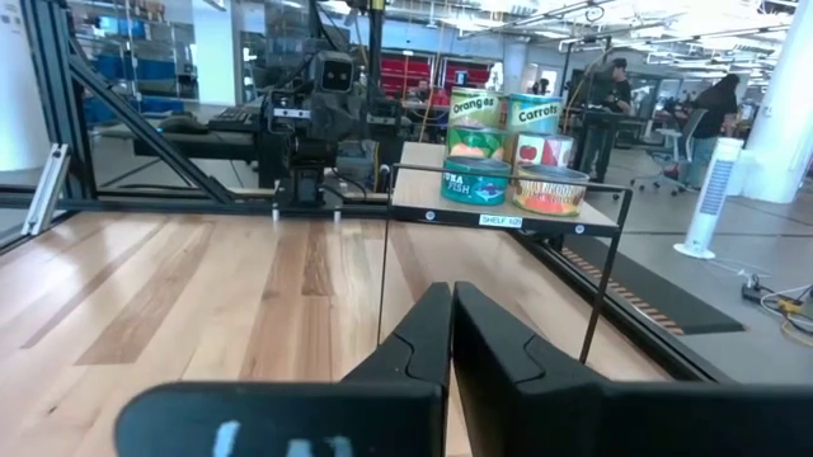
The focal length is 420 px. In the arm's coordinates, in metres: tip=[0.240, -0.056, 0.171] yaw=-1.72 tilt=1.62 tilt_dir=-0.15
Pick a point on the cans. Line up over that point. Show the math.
Cans: pixel (539, 151)
Spot straight below the gripper: below the picture
Gap right in the picture ~ 0.122 m
Gap up in the picture ~ 0.344 m
Picture right, in the arm's axes = (cos(yaw), sin(yaw)) = (cos(-1.72), sin(-1.72)) = (-0.149, -0.989)
Picture up, in the arm's axes = (-sin(yaw), cos(yaw)) = (0.989, -0.149)
Move = gap right * picture right + gap up * picture up = 0.122 * (-0.149, -0.989) + 0.344 * (0.989, -0.149) = (0.322, -0.172) m
New position = tip + move = (0.240, -0.056) + (0.322, -0.172) = (0.562, -0.228) m
Distance to move = sqrt(0.322**2 + (-0.172)**2) = 0.365 m
Lined up to begin with (within 0.02 m)? 0.365 >= 0.02, so no
